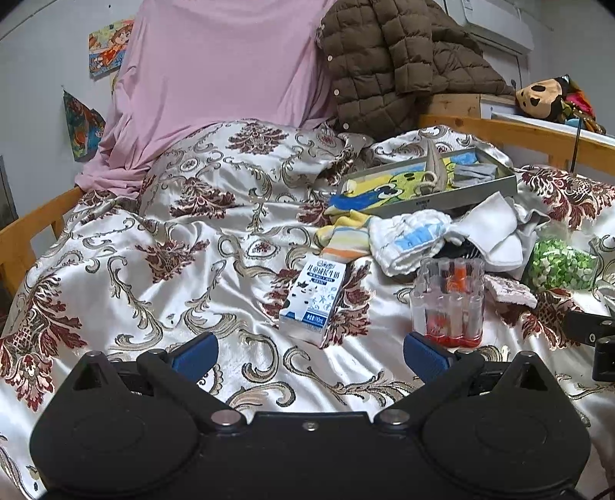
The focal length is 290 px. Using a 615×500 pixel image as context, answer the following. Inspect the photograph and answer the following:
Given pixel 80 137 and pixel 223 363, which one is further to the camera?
pixel 80 137

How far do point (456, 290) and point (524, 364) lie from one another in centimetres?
19.6

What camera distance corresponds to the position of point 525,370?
7.1 centimetres

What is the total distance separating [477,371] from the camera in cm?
7.6

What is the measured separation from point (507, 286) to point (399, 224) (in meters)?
0.17

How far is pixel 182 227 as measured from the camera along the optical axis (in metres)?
0.55

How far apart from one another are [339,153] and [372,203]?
249 millimetres

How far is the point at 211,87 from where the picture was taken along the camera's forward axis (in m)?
0.93

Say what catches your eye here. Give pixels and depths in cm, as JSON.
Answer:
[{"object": "patterned bedspread", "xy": [154, 239], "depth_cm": 51.3}]

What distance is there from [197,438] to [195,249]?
0.46m

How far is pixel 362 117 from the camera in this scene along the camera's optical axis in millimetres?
854

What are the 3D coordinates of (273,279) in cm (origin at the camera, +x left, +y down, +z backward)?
(5.5, 2.3, -41.8)

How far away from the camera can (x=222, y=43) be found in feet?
2.88

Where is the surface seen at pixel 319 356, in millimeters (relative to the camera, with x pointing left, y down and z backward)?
(-9, 91, -274)

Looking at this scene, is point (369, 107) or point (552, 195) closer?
point (552, 195)

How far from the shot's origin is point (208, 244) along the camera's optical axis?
47.8cm

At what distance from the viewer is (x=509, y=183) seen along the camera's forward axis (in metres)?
0.39

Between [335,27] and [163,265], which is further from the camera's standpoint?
[335,27]
